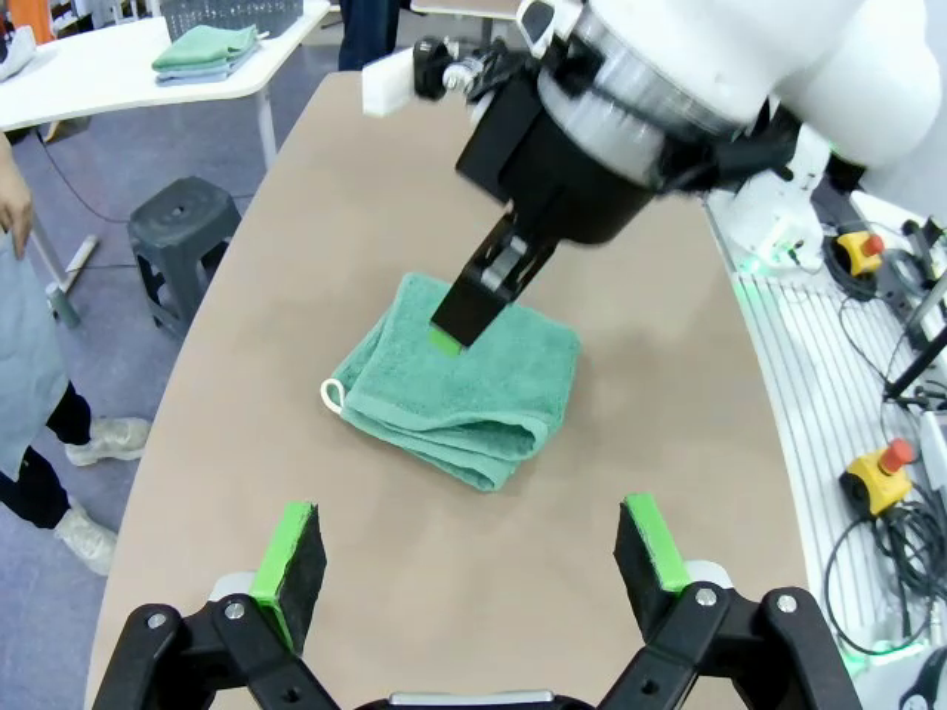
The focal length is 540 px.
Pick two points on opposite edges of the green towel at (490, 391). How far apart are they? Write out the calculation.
Actual size ≈ 19.5 cm
Endpoints: (371, 331), (560, 427)
Size in the image = sqrt((560 - 371)^2 + (427 - 331)^2) = 212 px
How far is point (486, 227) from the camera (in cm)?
60.9
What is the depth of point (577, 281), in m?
0.569
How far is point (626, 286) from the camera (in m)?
0.575
